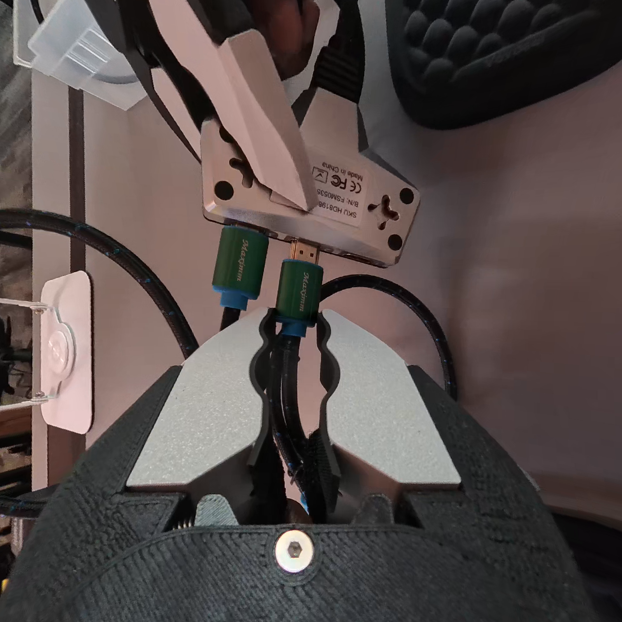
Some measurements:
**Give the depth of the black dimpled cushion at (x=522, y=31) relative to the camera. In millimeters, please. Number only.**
171

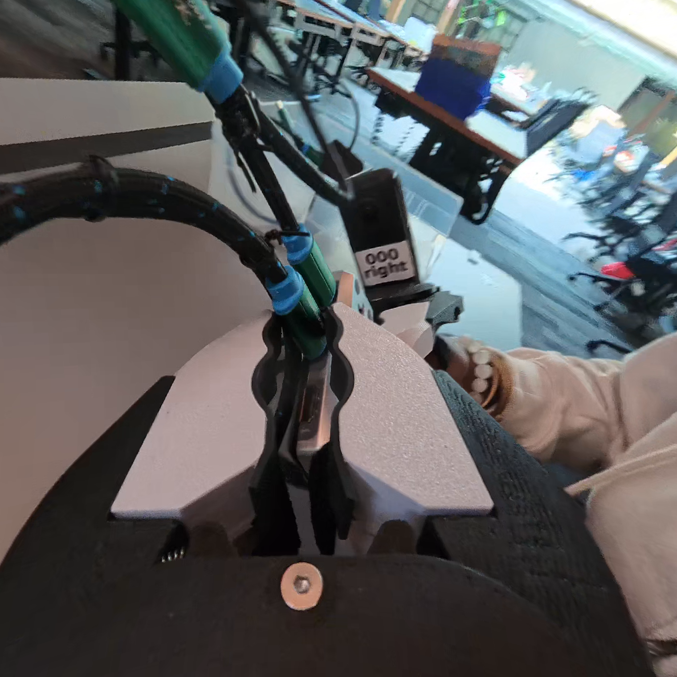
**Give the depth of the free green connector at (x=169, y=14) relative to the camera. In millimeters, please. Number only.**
85

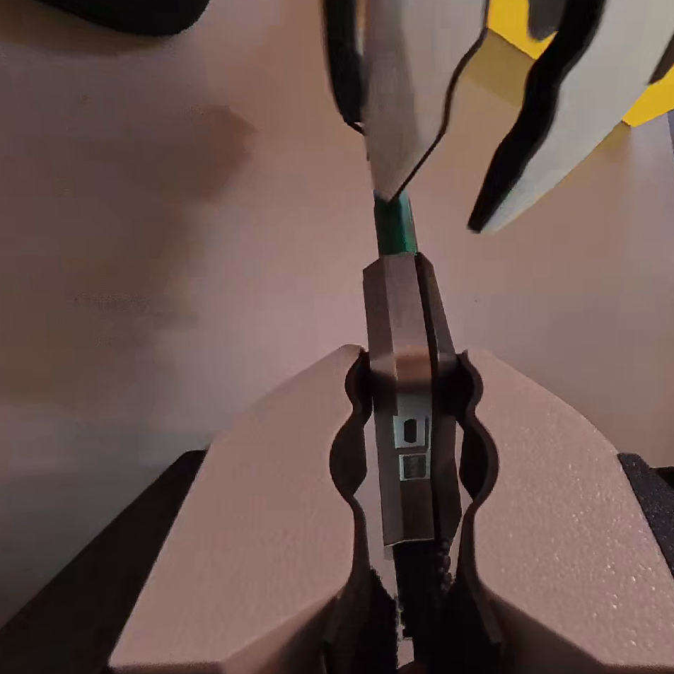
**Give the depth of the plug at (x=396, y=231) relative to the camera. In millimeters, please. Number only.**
152

